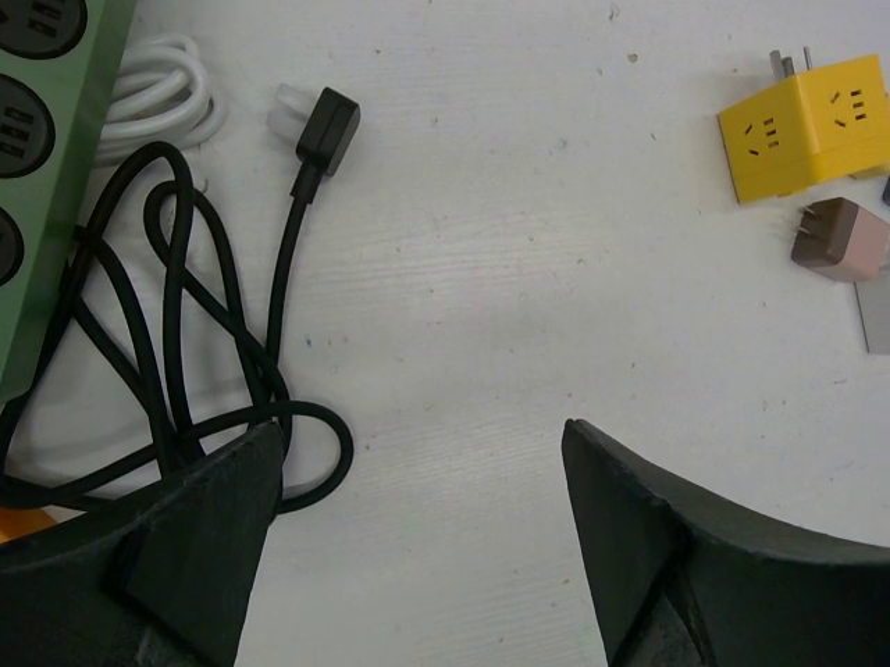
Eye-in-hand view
(1) If the picture were mirrored vertically, on which side of the green power strip would the brown adapter show up, right or left?
Solution: right
(2) If the yellow cube socket were reflected across the gripper in the camera view, which side of the gripper would it end up on, left or right?
Solution: left
(3) Suppose the image is cut down the middle and the two halves trade places. Would the brown adapter then sit in the left-hand half?
Solution: yes
(4) Is 'go left' good advice for getting the gripper to the yellow cube socket, judging by the camera view?
Solution: no
(5) Under the convention that brightness falls off with distance from the lens in a depth image, which object shows up more dimly, the green power strip or the brown adapter?
Solution: the brown adapter
(6) If a gripper meant to grasp the rightmost of the green power strip or the black plug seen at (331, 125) in the image slipped onto the other one, which did it end up grasping?
Solution: the green power strip
